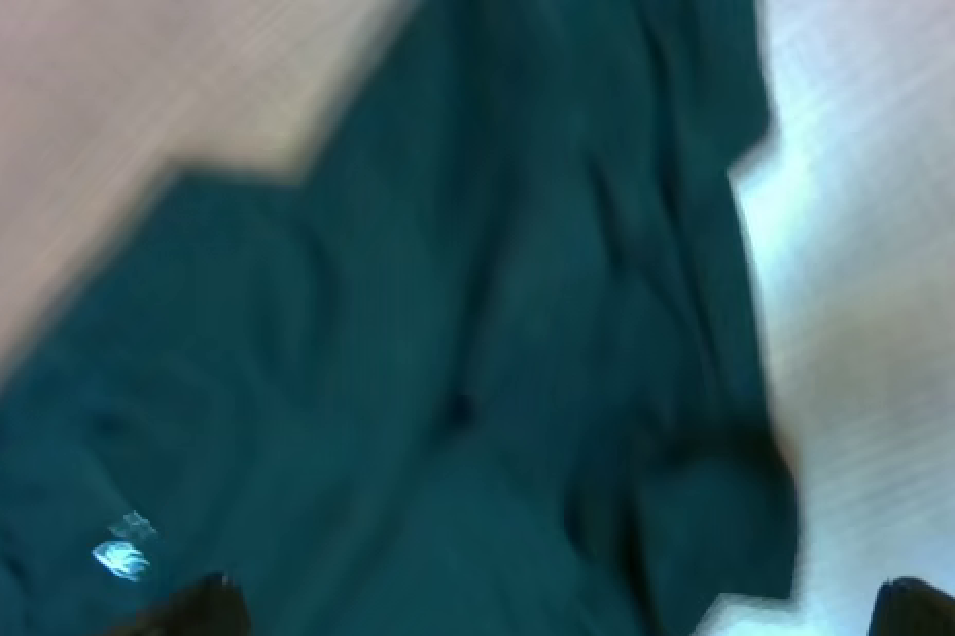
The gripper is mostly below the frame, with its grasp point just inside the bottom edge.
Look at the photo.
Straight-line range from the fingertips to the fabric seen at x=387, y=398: 22.4 cm.
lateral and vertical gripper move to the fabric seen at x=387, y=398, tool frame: Left: 7.9 cm, down: 6.8 cm.
